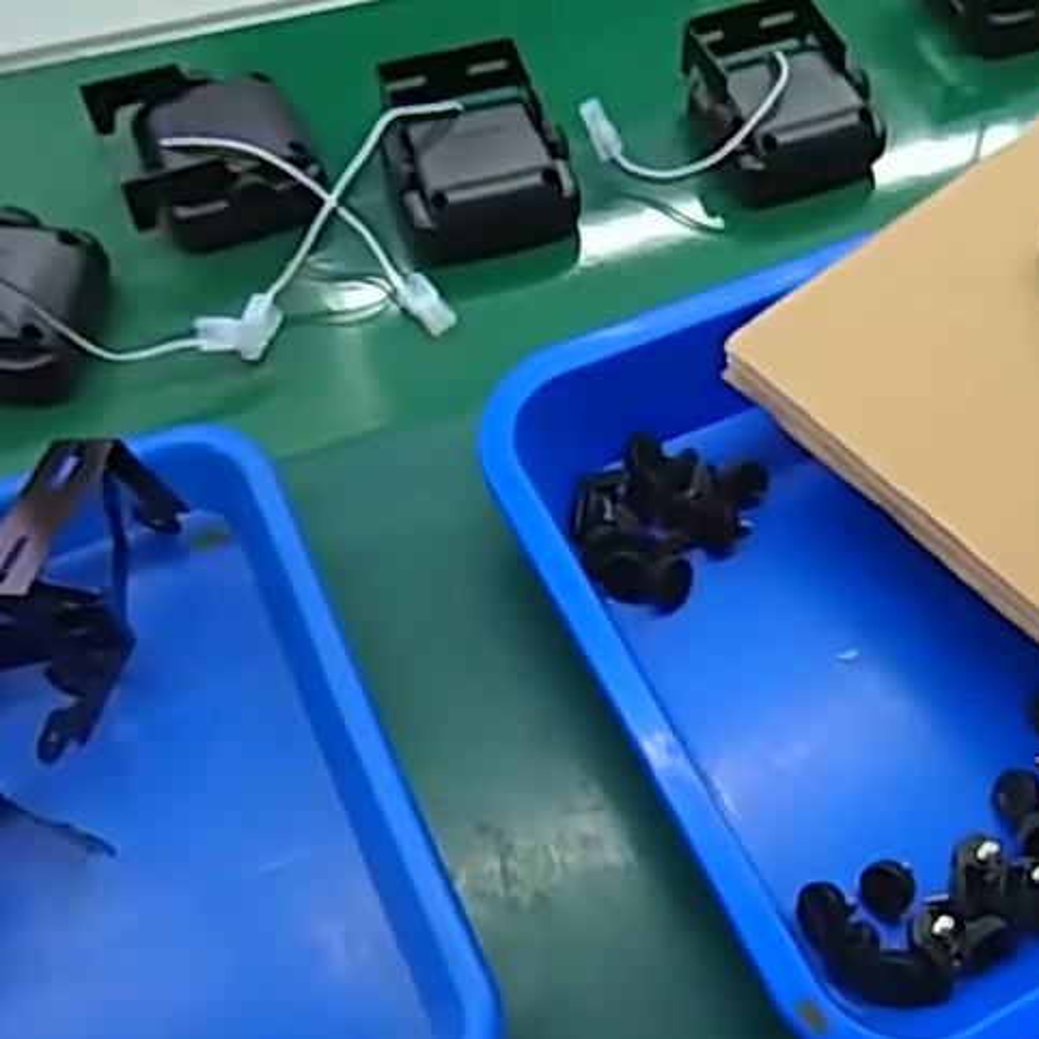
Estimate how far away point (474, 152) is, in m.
0.520
